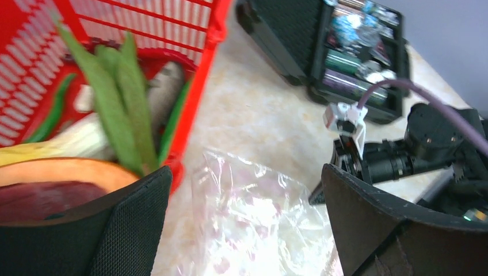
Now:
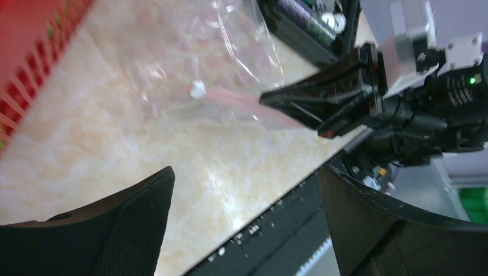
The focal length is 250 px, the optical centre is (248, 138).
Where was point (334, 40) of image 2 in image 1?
[386, 97]
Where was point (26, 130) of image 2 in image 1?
hidden
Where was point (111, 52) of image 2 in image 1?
[202, 160]
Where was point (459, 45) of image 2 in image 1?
moved
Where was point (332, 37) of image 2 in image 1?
[383, 96]
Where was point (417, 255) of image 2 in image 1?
on the gripper
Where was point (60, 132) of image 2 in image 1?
[178, 228]
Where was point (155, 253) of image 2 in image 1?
on the gripper
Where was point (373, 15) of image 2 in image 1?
[428, 49]
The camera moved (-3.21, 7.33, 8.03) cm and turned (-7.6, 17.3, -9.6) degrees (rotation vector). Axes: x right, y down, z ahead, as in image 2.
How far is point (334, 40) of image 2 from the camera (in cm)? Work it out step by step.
In image 1: (386, 97)
Lens distortion: small
With the camera's turn undone = (386, 97) rotated by (7.6, -17.3, 9.6) degrees = (308, 84)
Shift in y = 84 − 40 = 44 px
Pixels from centre = 84 − 138 = -54 px
Depth = (focal length × move down − pixels from centre × move ahead) / shift = (250 × 7.33 − (-54) × 8.03) / 44 = (1832.5 − (-433.62)) / 44 = 2266.12 / 44 = 51.5 cm
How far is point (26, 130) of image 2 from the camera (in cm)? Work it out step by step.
In image 1: hidden, so can't triangulate
Depth ≈ 27.4 cm
